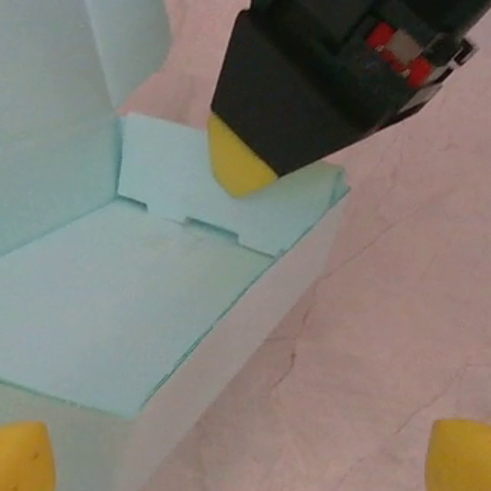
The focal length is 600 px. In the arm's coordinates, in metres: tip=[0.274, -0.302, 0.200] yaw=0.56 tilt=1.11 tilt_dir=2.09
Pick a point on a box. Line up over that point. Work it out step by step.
Box: at (231, 345)
Spot straight below the gripper: below the image
Offset right in the image ≈ 0.003 m
Offset up in the image ≈ 0.048 m
Image right, in the arm's axes = (cos(yaw), sin(yaw)) = (cos(0.56), sin(0.56)) = (0.847, 0.531)
Image up, in the arm's axes = (-sin(yaw), cos(yaw)) = (-0.531, 0.847)
Move = offset right × image right + offset up × image up = 0.003 × (0.847, 0.531) + 0.048 × (-0.531, 0.847) = (-0.023, 0.042) m
New position = tip + move = (0.274, -0.302) + (-0.023, 0.042) = (0.251, -0.260) m
Distance to move = √((-0.023)² + 0.042²) = 0.048 m
Lined up before moving (within 0.02 m)? 0.048 ≥ 0.02, so no
